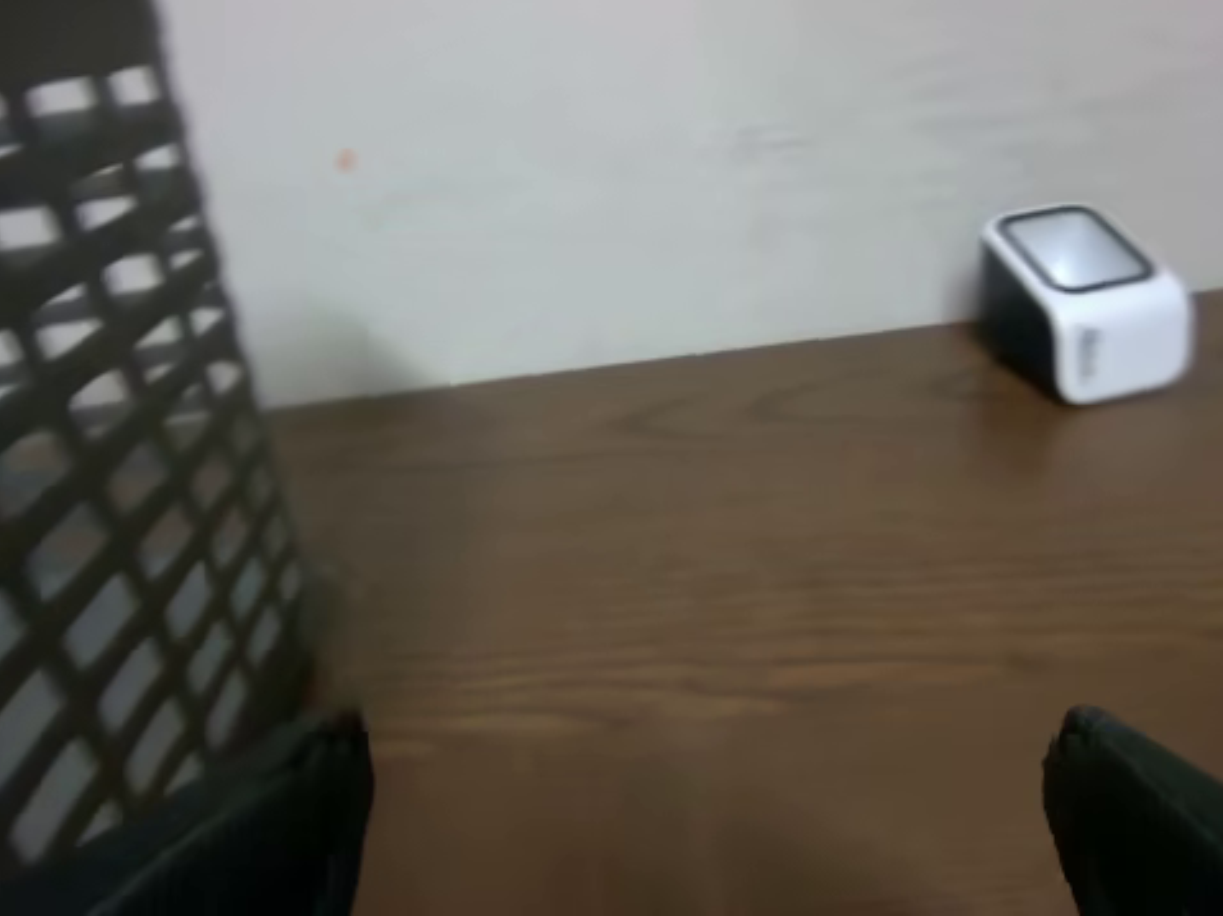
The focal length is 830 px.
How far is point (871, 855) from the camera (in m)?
0.262
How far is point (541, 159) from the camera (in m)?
0.554
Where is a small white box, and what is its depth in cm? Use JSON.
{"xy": [1086, 305], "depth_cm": 47.5}
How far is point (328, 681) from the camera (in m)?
0.357
